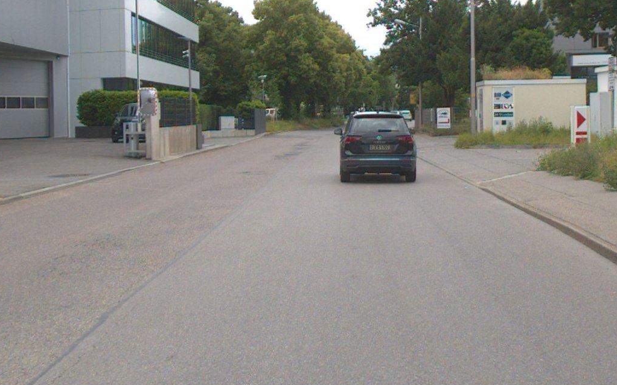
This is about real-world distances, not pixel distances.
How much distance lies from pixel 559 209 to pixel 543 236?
261 centimetres

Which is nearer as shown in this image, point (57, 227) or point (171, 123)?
point (57, 227)

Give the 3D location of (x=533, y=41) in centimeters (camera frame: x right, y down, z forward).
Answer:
(1436, -913, 6119)

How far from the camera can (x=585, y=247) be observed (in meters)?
11.0

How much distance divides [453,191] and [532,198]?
294cm

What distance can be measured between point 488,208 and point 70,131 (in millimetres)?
35913

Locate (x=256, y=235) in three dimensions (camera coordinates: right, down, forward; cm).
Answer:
(-68, 53, 1285)

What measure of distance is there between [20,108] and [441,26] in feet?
119

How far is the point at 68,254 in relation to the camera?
11.2 meters

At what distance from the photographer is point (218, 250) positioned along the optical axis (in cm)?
1153

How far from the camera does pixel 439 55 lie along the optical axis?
64.7 metres

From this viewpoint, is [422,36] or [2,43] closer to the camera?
[2,43]

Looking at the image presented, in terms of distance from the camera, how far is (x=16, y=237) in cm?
1305

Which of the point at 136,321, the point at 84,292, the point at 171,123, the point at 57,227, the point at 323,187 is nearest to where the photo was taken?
the point at 136,321

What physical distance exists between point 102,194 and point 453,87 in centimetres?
5551

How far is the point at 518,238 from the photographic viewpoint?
11857 millimetres

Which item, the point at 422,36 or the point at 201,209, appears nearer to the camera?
the point at 201,209

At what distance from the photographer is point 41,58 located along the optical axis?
152 ft

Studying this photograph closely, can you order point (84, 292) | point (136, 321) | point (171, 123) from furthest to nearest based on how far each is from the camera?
point (171, 123), point (84, 292), point (136, 321)

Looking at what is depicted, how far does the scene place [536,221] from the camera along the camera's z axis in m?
13.6

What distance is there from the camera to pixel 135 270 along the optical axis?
1010 cm

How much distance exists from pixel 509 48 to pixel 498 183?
41.1 m

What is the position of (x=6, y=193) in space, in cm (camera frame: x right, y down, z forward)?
(-600, 0, 1981)
